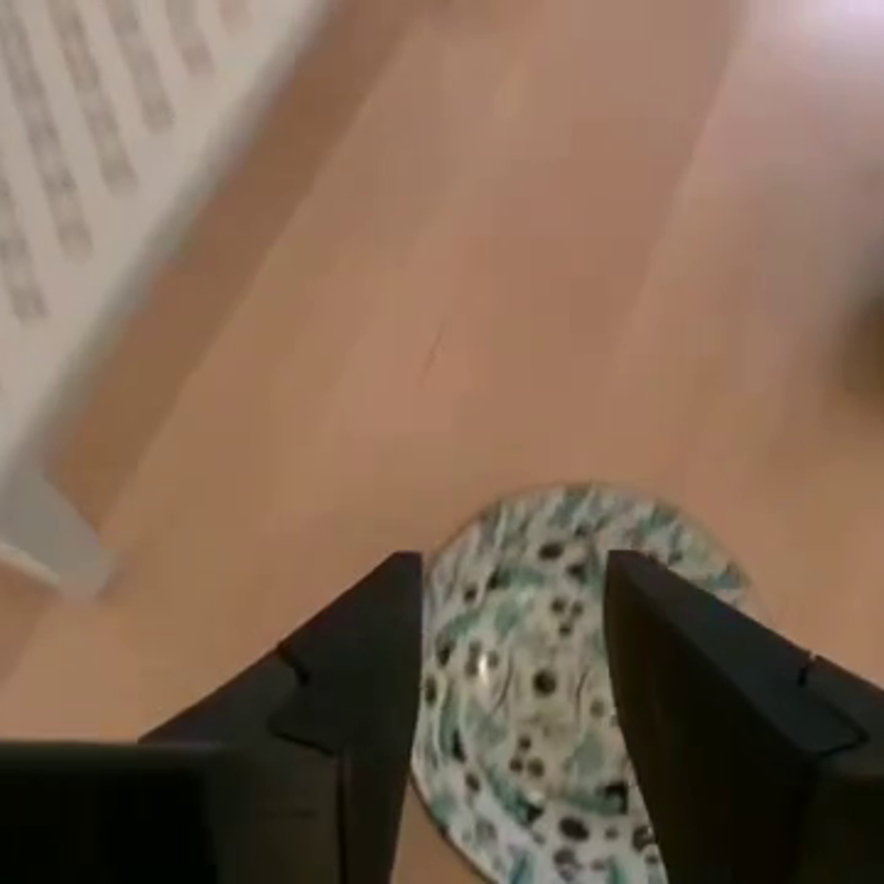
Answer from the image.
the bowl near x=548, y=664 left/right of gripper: right
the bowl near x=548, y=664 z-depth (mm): 250
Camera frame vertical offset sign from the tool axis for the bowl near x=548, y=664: down
